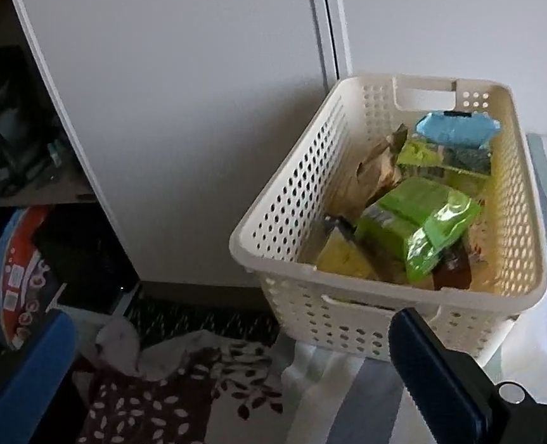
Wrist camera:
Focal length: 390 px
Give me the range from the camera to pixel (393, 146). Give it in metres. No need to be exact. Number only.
0.32
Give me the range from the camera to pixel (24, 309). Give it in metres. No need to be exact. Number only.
0.81
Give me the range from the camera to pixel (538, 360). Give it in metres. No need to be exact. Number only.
0.21
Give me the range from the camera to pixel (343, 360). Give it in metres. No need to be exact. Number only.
0.24
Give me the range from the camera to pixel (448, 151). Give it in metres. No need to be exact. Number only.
0.30
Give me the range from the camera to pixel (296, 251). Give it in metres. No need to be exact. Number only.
0.32
